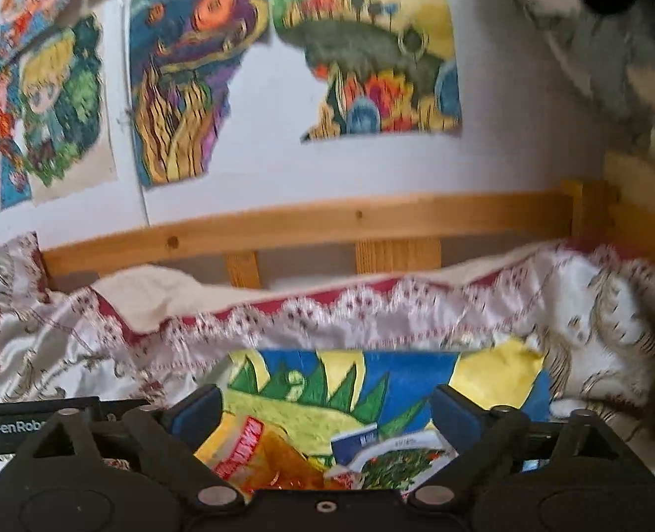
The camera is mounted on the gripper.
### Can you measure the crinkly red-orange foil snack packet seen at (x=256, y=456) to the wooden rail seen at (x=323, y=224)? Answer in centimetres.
32.8 cm.

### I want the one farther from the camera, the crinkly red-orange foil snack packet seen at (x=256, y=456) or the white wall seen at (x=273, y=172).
The white wall.

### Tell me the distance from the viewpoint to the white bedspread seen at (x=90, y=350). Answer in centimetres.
44.5 cm.

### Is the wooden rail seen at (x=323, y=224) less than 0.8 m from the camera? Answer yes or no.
Yes.

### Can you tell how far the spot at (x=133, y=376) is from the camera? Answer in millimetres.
477 mm.

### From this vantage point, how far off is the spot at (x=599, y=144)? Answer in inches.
17.7 in.

